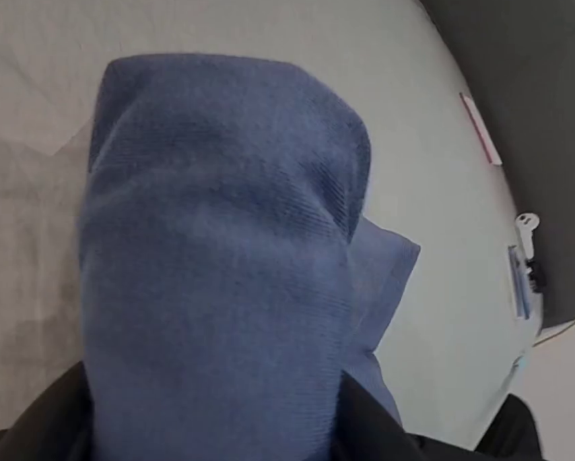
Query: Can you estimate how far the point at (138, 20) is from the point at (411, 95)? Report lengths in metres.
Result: about 0.466 metres
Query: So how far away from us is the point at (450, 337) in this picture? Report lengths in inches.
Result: about 15.6 inches
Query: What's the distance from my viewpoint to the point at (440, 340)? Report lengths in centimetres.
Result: about 37.3 centimetres
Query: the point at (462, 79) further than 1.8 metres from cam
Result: nope
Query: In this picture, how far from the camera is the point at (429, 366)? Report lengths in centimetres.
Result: about 33.9 centimetres
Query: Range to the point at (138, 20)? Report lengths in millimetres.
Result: about 192 millimetres
